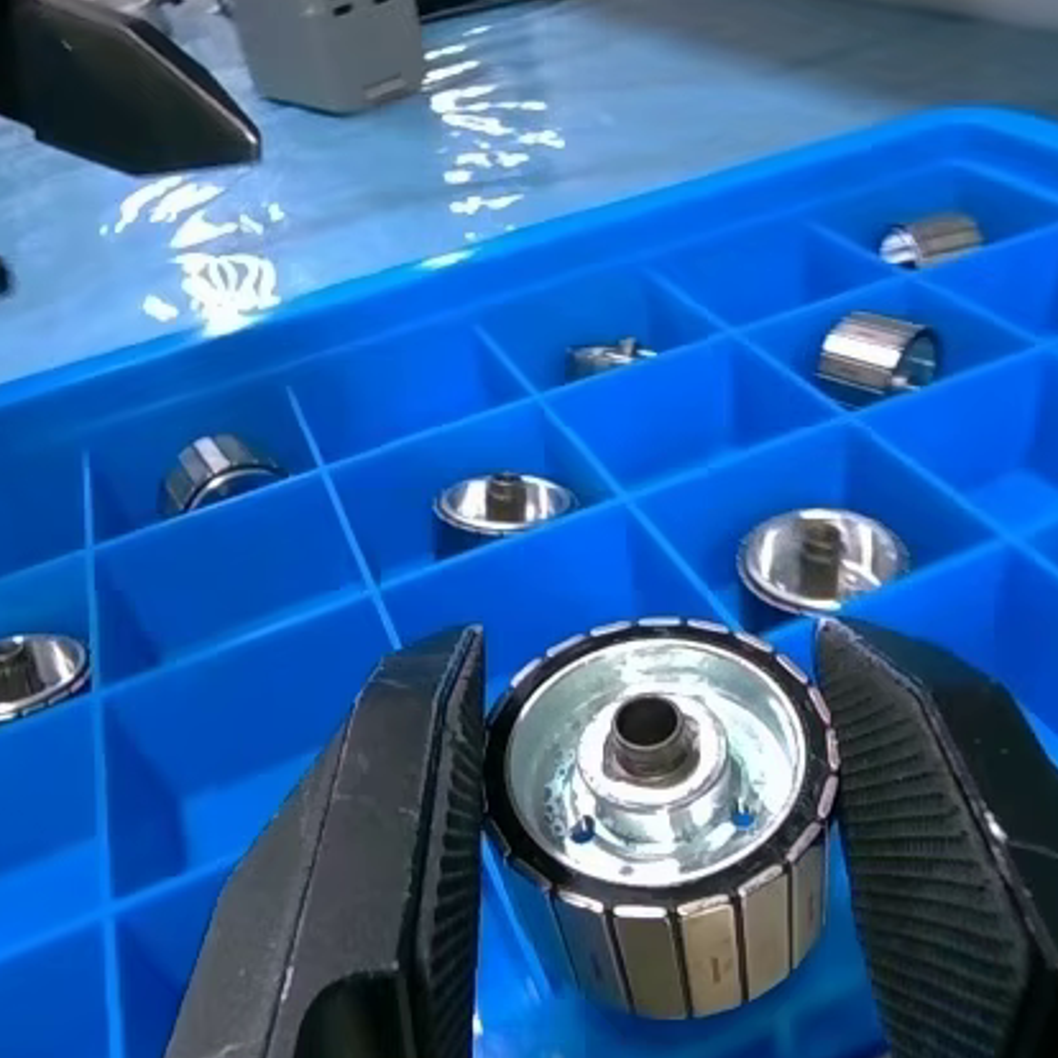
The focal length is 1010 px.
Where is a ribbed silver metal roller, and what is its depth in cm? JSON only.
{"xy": [665, 816], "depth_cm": 9.4}
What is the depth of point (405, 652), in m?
0.098
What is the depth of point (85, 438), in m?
0.260
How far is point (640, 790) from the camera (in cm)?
9.7
